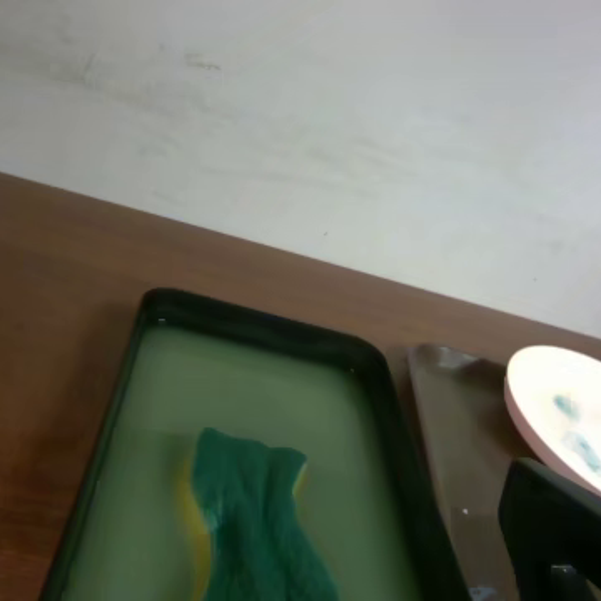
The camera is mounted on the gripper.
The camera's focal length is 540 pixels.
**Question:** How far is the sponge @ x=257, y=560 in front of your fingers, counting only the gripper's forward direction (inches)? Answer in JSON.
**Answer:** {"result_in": 4.0}

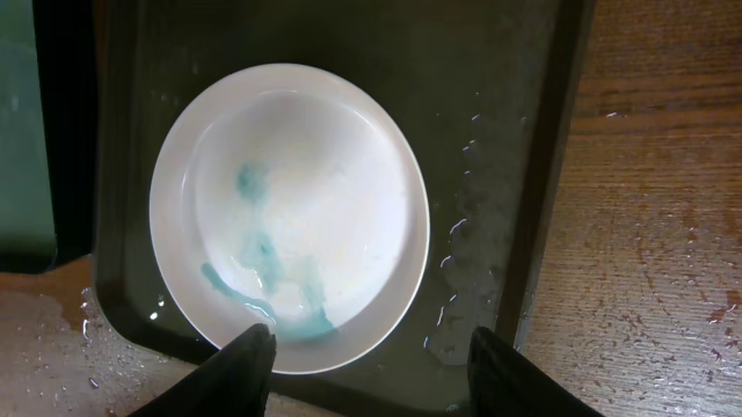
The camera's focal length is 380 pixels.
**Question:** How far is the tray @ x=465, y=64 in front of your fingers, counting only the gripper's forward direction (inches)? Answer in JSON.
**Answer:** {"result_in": 6.0}

